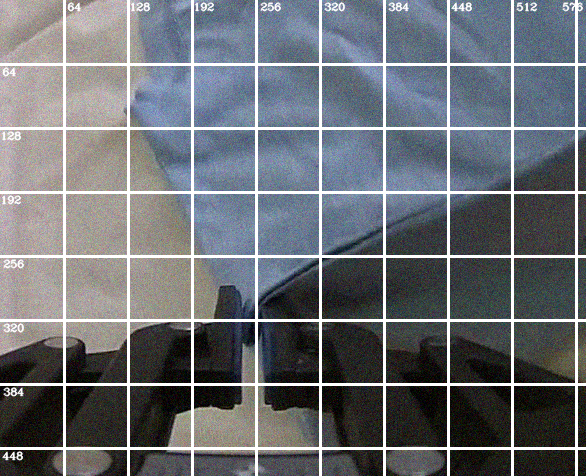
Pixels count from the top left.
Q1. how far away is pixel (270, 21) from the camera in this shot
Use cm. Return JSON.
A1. {"value_cm": 25.6}

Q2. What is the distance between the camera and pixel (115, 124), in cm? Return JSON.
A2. {"value_cm": 28.3}

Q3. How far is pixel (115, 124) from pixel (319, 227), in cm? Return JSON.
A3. {"value_cm": 13.5}

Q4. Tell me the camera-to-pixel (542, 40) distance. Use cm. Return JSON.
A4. {"value_cm": 18.9}

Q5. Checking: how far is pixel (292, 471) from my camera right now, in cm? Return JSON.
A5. {"value_cm": 6.5}

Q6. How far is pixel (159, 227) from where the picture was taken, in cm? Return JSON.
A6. {"value_cm": 25.1}

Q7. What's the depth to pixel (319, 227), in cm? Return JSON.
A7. {"value_cm": 21.3}

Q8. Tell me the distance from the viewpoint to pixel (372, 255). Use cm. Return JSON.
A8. {"value_cm": 16.9}

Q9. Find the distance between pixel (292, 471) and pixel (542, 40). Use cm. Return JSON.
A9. {"value_cm": 18.4}

